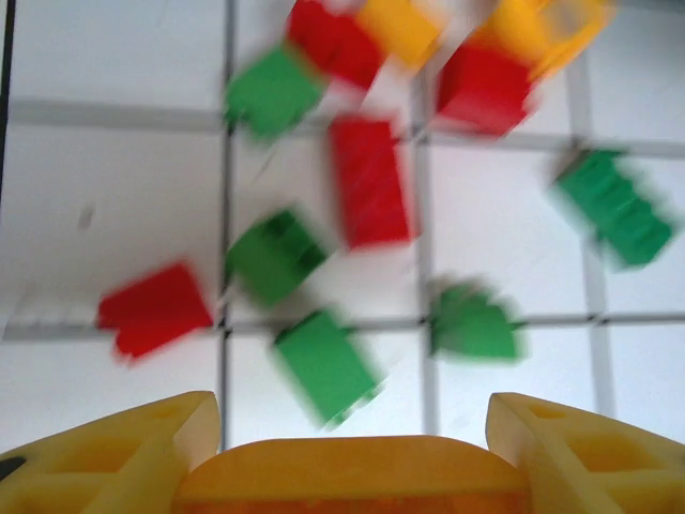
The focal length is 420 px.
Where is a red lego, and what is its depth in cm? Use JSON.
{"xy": [365, 160], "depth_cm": 20.0}
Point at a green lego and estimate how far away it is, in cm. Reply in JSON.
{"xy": [317, 352], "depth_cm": 17.3}
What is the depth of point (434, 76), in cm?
23.3
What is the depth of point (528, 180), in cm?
23.6
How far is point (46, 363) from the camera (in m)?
0.183
